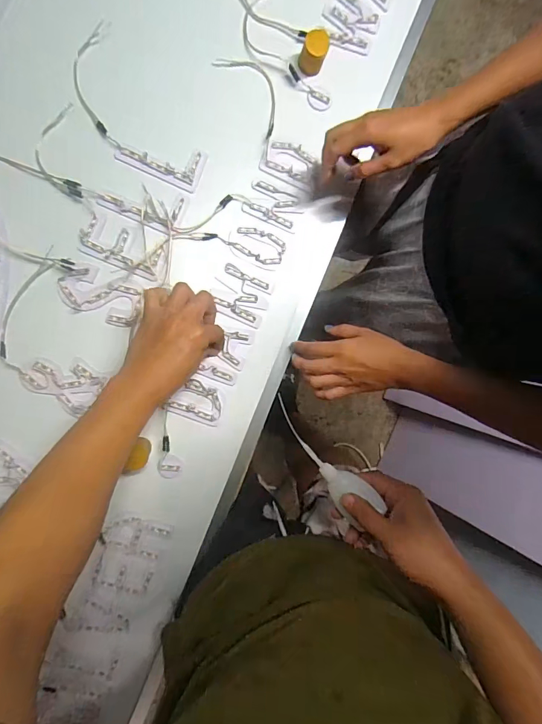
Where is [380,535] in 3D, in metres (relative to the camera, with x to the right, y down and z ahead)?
(0.109, 0.172, 0.402)

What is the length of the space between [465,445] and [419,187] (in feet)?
3.043

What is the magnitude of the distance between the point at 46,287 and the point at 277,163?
1.146 ft

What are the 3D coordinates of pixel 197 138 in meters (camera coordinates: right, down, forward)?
(-0.099, -0.301, 0.543)

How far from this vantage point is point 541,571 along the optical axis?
0.980 m

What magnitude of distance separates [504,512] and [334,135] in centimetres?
101.3

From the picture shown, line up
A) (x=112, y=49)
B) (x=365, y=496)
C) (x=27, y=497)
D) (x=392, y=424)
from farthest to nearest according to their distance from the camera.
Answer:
(x=392, y=424) > (x=112, y=49) > (x=365, y=496) > (x=27, y=497)

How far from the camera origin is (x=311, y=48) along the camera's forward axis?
1.740 ft

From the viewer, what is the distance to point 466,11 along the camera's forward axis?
4.407 feet

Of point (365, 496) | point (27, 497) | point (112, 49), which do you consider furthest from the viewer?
point (112, 49)

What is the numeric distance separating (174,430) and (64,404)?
0.476 ft

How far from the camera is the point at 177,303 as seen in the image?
18.85 inches

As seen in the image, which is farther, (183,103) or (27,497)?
(183,103)

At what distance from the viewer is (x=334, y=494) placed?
0.443 m

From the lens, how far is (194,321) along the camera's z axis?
46.8 cm

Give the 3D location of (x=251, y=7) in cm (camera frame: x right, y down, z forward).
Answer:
(-2.7, -48.4, 55.2)

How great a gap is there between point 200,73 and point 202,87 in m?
0.019

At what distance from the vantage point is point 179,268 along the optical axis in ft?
1.779

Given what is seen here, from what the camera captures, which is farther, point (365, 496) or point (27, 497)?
point (365, 496)

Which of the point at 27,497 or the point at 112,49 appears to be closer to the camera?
the point at 27,497

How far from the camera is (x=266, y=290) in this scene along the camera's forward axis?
22.17 inches

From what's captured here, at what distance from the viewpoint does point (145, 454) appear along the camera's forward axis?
53.4cm

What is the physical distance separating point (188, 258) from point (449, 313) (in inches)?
13.18
